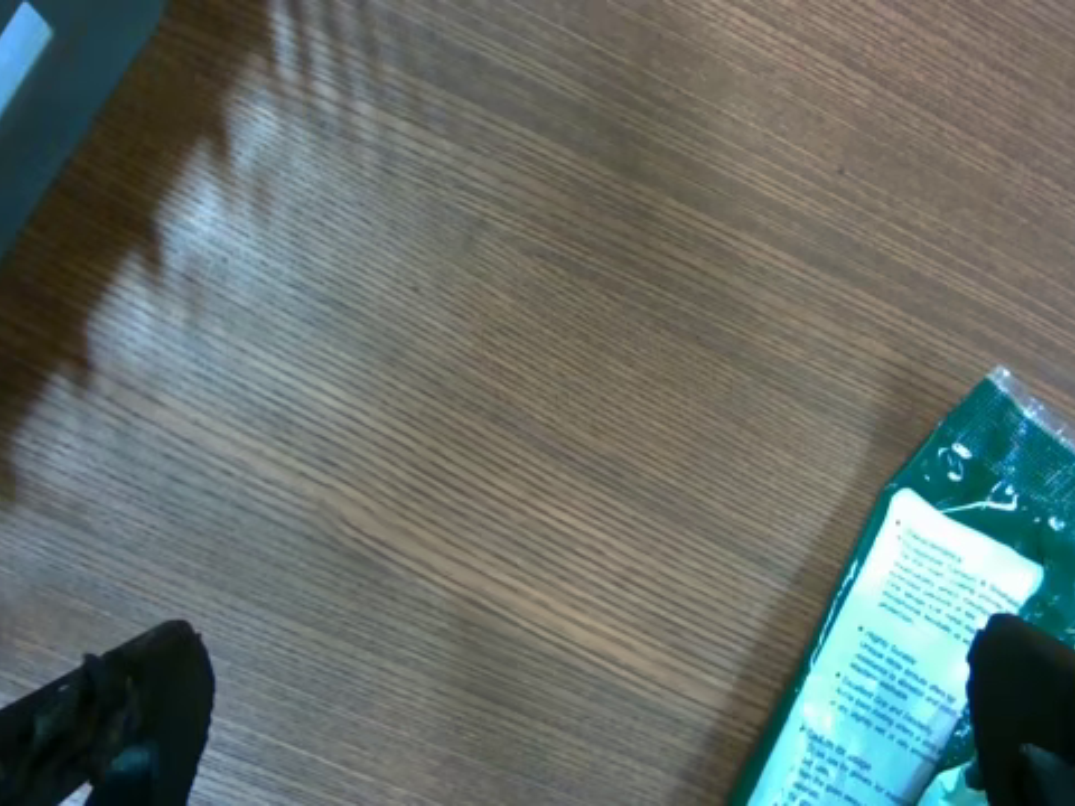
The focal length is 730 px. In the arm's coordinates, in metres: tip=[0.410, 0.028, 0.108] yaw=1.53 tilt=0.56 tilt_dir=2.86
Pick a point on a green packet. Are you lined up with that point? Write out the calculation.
Green packet: at (1015, 527)
Where the gripper would land: (529, 553)
Offset right in the picture: about 0.152 m
Offset up in the picture: about 0.007 m
Picture right, in the arm's axes = (cos(yaw), sin(yaw)) = (cos(1.53), sin(1.53)) = (0.041, 0.999)
Picture up, in the arm's axes = (-sin(yaw), cos(yaw)) = (-0.999, 0.041)
Move = offset right * picture right + offset up * picture up = 0.152 * (0.041, 0.999) + 0.007 * (-0.999, 0.041) = (-0.001, 0.152) m
New position = tip + move = (0.410, 0.028) + (-0.001, 0.152) = (0.409, 0.180) m
Distance to move = sqrt((-0.001)^2 + 0.152^2) = 0.152 m
Lined up (within 0.02 m)? 0.152 >= 0.02, so no
